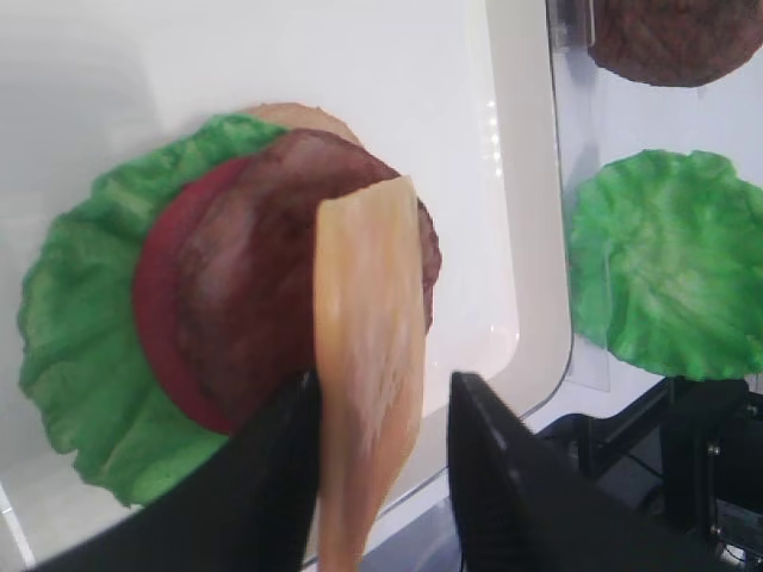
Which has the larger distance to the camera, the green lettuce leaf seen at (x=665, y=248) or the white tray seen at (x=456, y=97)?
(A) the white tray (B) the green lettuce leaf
B
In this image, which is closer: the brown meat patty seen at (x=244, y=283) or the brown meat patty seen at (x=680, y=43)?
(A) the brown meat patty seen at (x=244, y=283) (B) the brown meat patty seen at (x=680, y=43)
A
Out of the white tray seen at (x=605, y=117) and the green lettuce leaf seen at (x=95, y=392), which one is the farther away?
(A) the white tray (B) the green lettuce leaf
A
